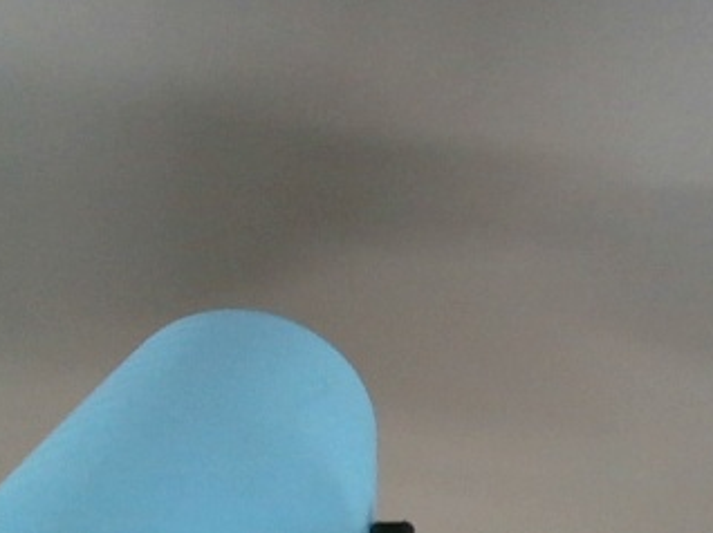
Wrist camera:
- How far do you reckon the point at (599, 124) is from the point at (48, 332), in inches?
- 9.4 inches
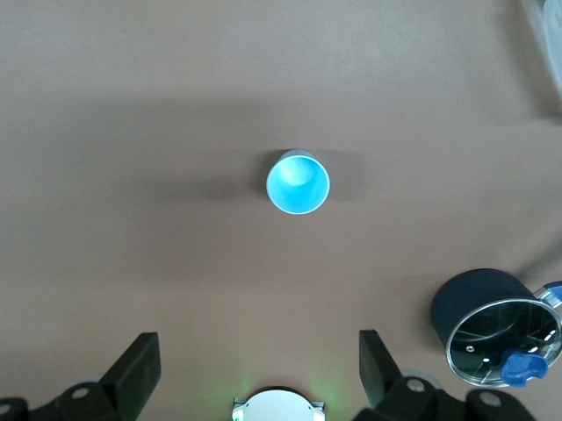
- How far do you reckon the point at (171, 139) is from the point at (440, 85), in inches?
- 14.6 inches
